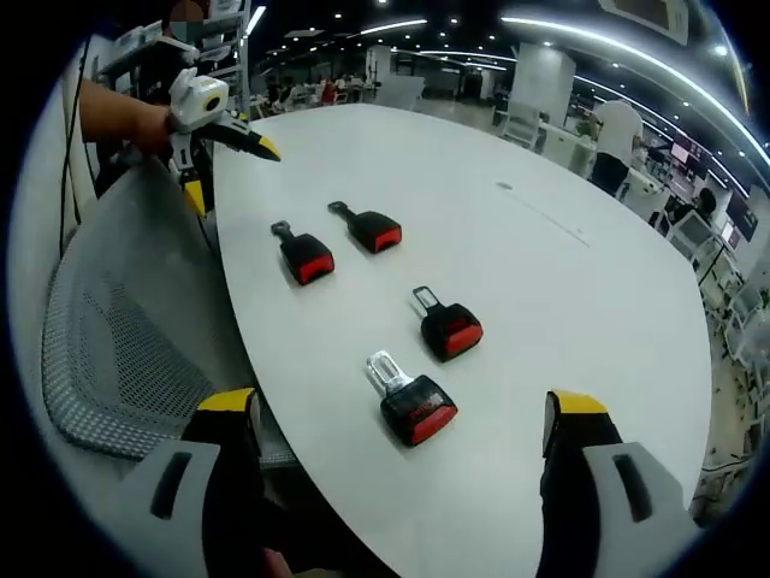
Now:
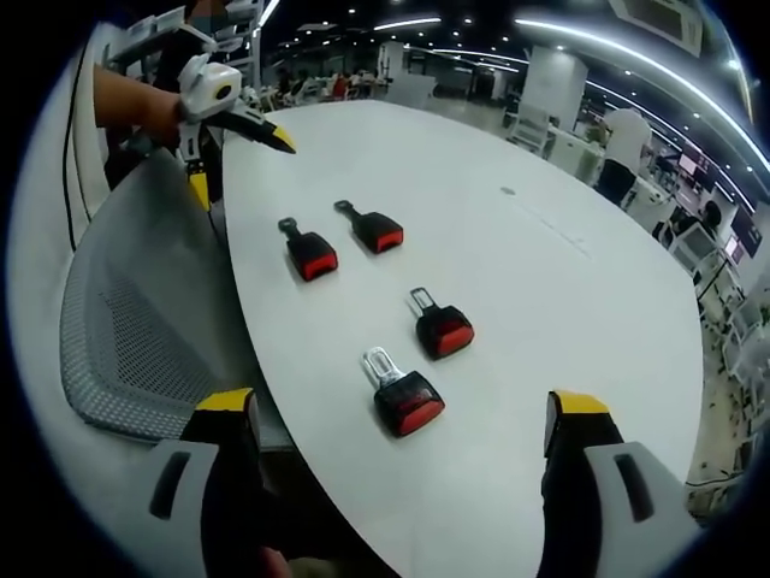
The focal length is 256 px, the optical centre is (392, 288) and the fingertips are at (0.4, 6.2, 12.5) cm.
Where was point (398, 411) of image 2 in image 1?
[408, 419]
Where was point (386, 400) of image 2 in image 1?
[394, 408]
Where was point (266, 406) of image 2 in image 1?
[265, 419]
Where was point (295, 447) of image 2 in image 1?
[297, 461]
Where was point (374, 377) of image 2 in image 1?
[380, 384]
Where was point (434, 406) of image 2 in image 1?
[446, 412]
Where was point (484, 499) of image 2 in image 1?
[497, 504]
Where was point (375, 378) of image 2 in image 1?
[381, 385]
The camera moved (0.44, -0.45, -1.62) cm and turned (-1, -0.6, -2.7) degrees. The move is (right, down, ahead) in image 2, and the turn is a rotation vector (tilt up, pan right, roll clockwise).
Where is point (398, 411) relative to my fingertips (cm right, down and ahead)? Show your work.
Match in image 1: (408, 419)
Lens distortion: small
Corrected for the turn = (408, 419) rotated by (1, 0.6, 2.7) degrees = (405, 414)
Shift in x = 405 - 398 = 7 px, too small to triangulate
Depth by eye: about 20.2 cm
Right of the camera: about 0.5 cm
Down from the camera: about 10.6 cm
Offset = (right, down, depth) - fingertips = (0.5, 10.6, 20.2) - (0.4, 6.2, 12.5) = (0.1, 4.4, 7.7) cm
Between the fingers? no
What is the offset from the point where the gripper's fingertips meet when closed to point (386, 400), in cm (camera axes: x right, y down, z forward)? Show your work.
Match in image 1: (394, 408)
Lens distortion: small
Corrected for the turn = (394, 408) rotated by (1, 0.6, 2.7) degrees = (391, 403)
Shift in x = 391 - 386 = 5 px, too small to triangulate
Depth by eye: about 21.0 cm
Right of the camera: about -0.5 cm
Down from the camera: about 9.8 cm
Offset = (right, down, depth) - fingertips = (-0.5, 9.8, 21.0) - (0.4, 6.2, 12.5) = (-0.9, 3.6, 8.5) cm
Between the fingers? no
